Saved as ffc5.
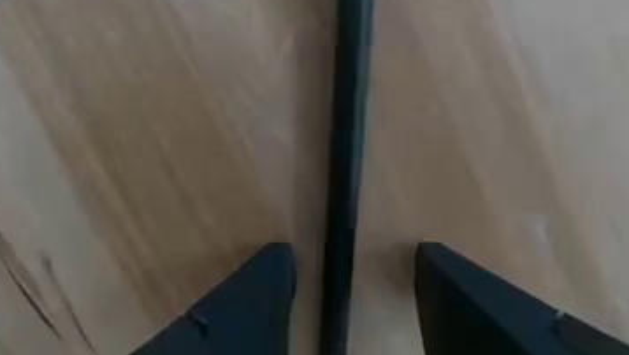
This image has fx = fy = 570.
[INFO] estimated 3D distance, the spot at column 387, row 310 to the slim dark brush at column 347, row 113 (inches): 1.5
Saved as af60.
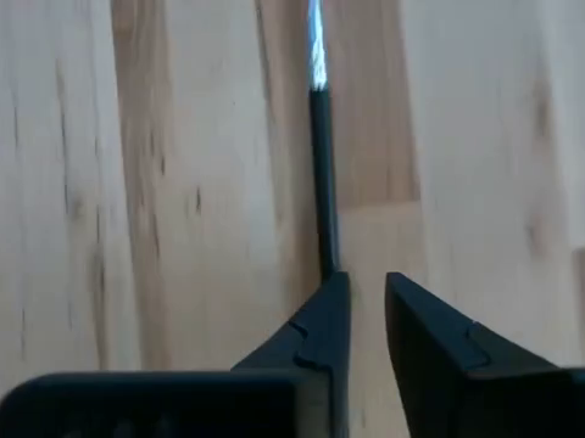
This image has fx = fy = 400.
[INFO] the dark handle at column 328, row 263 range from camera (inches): 4.6
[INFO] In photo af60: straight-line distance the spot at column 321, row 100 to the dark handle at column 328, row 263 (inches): 1.9
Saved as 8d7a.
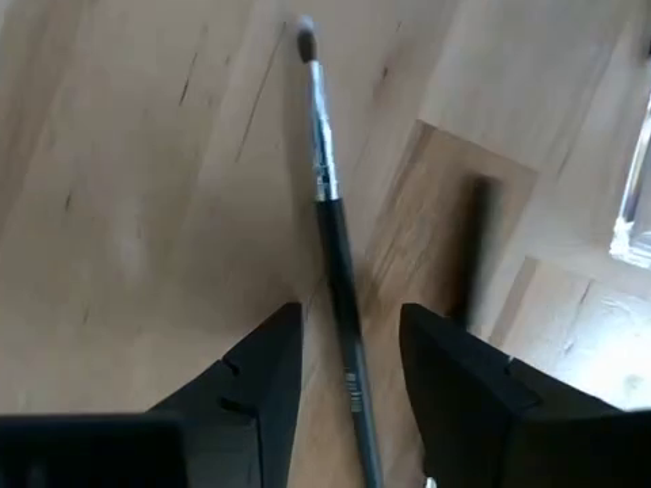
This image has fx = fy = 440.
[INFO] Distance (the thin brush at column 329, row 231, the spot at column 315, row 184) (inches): 0.4
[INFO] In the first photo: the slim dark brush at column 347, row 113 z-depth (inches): 3.9
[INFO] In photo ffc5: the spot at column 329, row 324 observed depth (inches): 4.2
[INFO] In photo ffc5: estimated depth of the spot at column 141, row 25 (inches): 3.8
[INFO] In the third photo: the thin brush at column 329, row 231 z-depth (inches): 4.1
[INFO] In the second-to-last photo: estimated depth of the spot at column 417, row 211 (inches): 4.5
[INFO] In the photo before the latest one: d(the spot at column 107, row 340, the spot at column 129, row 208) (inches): 1.5
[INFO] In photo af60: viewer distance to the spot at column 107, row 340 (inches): 4.8
